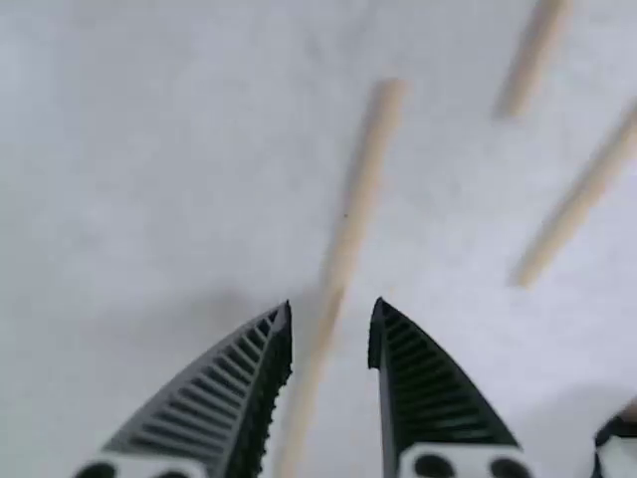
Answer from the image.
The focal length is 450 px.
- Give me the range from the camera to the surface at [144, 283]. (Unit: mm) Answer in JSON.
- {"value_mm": 171}
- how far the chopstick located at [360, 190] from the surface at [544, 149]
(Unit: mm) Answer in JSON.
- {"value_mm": 73}
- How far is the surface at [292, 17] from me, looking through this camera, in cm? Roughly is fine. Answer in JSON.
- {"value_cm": 14}
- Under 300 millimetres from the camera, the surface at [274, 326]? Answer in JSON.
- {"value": true}
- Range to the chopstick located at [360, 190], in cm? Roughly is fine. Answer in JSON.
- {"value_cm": 17}
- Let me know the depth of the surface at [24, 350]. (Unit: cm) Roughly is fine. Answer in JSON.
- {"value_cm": 18}
